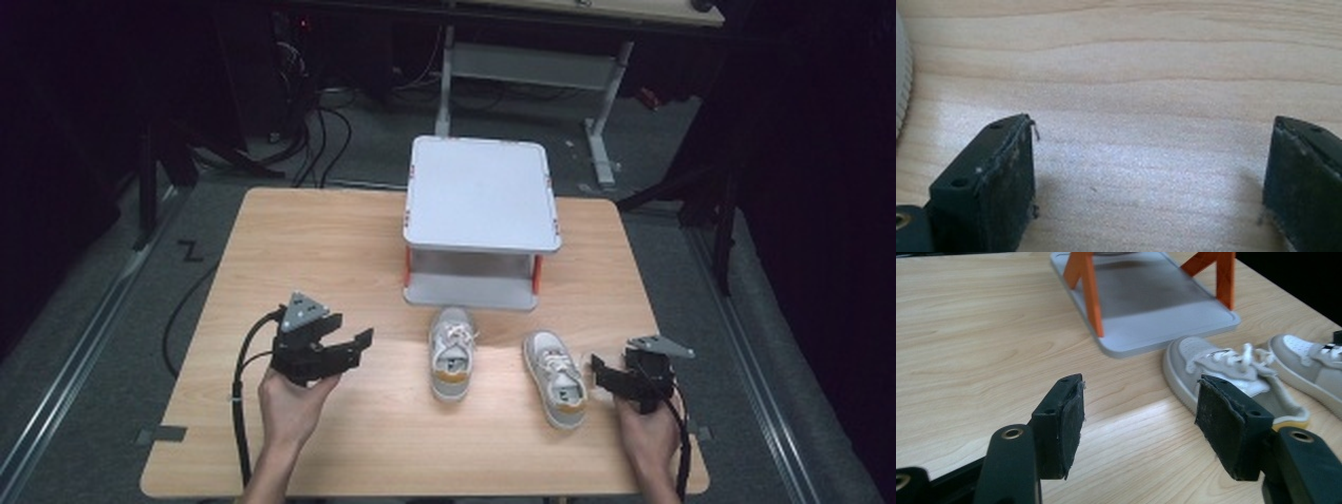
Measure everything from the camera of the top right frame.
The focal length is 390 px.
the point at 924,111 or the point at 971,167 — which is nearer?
the point at 971,167

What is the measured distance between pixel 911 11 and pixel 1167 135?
99 mm

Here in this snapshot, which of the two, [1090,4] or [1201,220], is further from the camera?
[1090,4]

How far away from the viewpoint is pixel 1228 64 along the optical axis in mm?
127

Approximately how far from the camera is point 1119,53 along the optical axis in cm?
12.9

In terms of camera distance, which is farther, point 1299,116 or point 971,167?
point 1299,116

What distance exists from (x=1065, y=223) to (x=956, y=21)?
0.08 m

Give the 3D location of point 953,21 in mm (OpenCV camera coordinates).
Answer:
(-57, -36, 135)

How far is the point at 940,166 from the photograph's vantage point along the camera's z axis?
0.11 metres

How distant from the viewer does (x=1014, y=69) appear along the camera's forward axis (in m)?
0.12

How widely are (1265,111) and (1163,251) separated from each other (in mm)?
53

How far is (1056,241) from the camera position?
0.10 metres

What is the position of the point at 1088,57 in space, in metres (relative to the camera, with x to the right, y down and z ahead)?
(-0.010, -0.022, 0.128)

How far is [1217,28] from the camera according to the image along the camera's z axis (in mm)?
135

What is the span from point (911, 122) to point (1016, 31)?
0.04 m

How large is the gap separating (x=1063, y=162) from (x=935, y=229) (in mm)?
50

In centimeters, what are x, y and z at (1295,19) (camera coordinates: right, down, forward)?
(6.2, -3.7, 13.7)

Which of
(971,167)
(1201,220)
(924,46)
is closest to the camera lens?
(971,167)

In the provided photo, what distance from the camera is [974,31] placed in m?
0.13

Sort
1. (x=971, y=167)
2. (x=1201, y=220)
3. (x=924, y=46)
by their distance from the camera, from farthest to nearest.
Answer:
1. (x=924, y=46)
2. (x=1201, y=220)
3. (x=971, y=167)

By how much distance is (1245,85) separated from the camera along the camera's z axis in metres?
0.12

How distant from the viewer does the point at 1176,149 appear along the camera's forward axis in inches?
4.43

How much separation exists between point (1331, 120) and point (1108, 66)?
0.07 m
